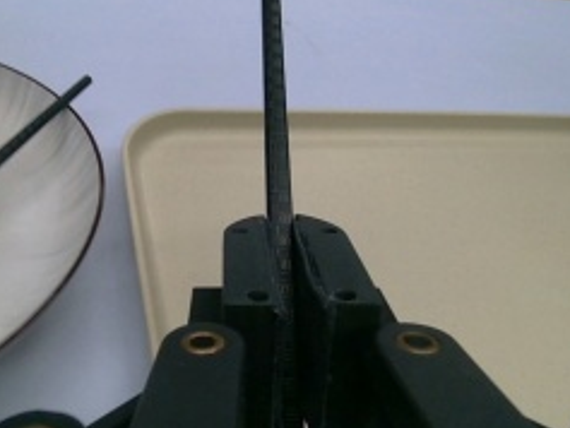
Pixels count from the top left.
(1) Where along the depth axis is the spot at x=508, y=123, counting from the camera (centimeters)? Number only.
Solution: 33.6
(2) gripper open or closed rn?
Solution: closed, on a thin dark stick
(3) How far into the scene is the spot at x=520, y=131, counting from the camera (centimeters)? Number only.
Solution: 34.1
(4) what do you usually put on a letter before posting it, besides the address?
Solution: a stamp
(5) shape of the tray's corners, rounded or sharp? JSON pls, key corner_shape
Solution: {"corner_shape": "rounded"}
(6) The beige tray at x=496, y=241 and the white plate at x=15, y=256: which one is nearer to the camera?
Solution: white plate
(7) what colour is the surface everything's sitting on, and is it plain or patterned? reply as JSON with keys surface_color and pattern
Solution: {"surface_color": "pale lavender-white", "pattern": "plain"}
